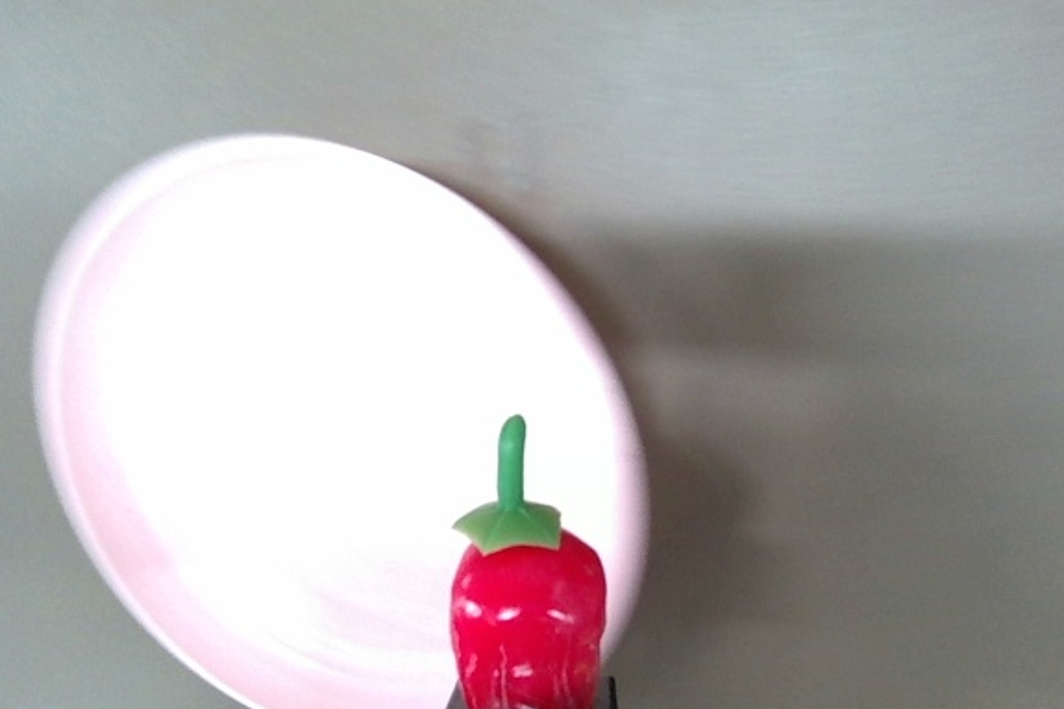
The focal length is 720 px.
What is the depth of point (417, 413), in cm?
23.2
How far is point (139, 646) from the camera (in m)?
0.308
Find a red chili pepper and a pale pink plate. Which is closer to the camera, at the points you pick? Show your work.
Red chili pepper: pixel (526, 613), depth ≈ 12.3 cm
Pale pink plate: pixel (298, 421), depth ≈ 24.3 cm
Compare the depths: 12.3 < 24.3
Closer to the camera: red chili pepper
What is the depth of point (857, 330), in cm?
19.9
